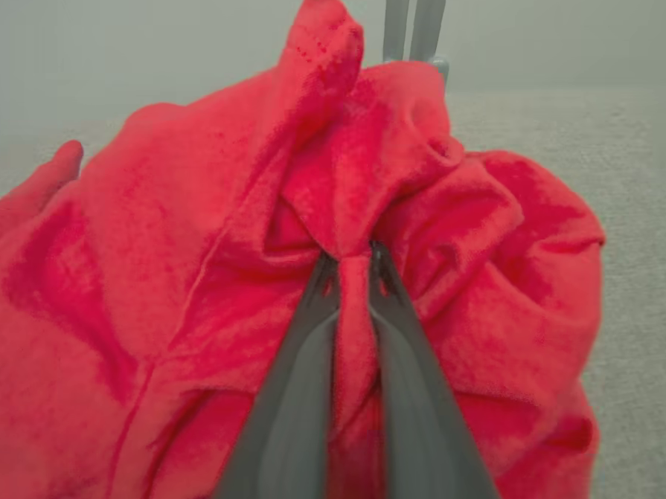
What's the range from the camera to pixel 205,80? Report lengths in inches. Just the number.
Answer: 20.1
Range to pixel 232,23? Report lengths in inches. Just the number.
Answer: 17.7
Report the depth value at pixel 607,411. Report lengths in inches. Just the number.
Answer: 5.4
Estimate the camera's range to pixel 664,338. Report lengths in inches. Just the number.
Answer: 6.0
